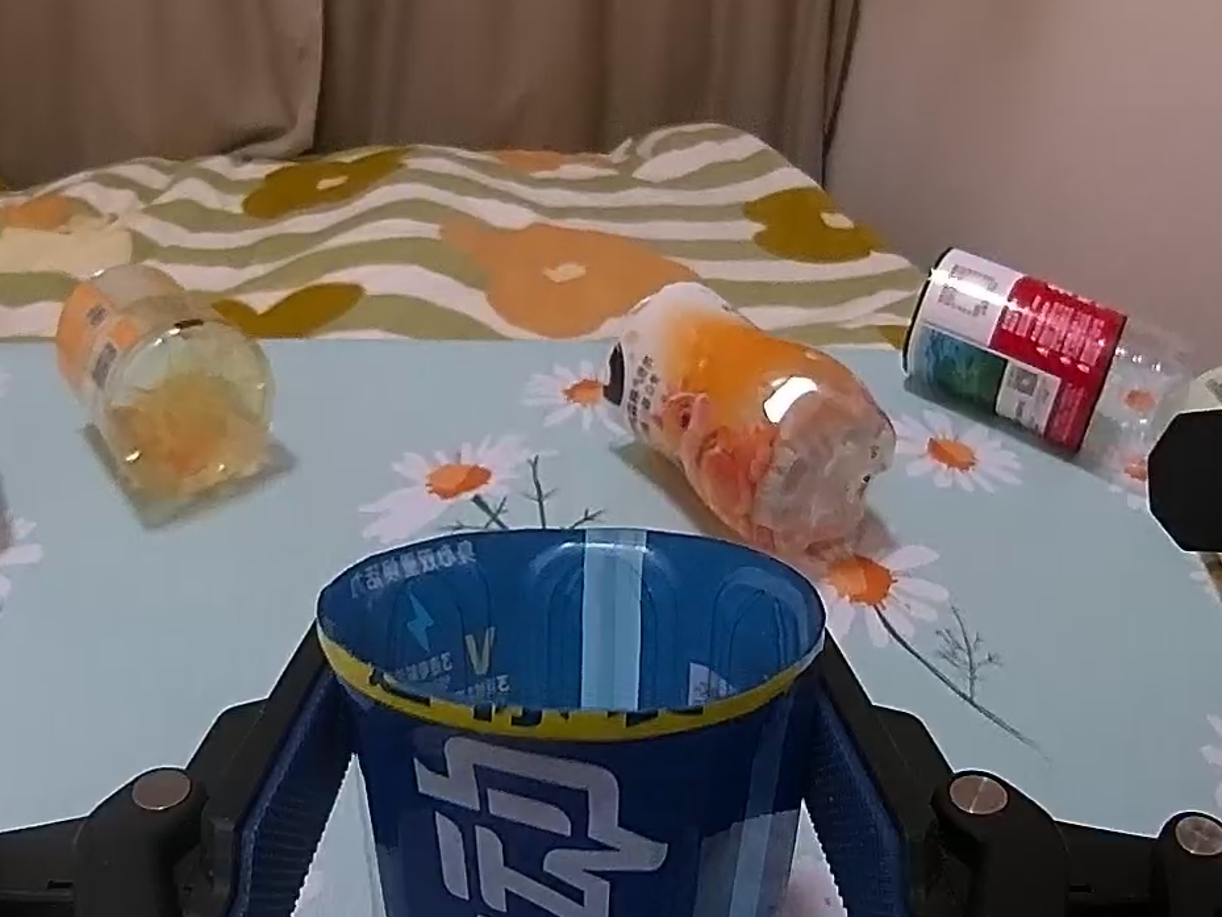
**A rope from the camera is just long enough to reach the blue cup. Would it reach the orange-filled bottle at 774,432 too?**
no

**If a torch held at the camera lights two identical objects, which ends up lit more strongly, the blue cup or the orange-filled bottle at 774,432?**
the blue cup

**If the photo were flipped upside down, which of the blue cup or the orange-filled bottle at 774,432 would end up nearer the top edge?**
the blue cup

